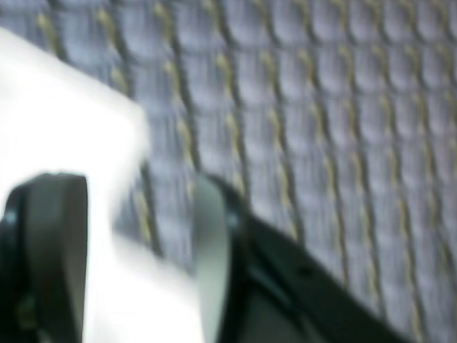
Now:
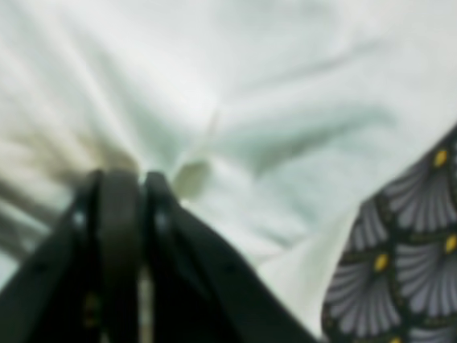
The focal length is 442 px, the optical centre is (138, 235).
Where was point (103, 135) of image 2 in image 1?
out of view
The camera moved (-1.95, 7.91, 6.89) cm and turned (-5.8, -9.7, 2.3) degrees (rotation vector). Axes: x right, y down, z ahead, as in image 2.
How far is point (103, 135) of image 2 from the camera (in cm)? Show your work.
In image 1: out of view, so can't triangulate
Depth ~ 10.9 cm
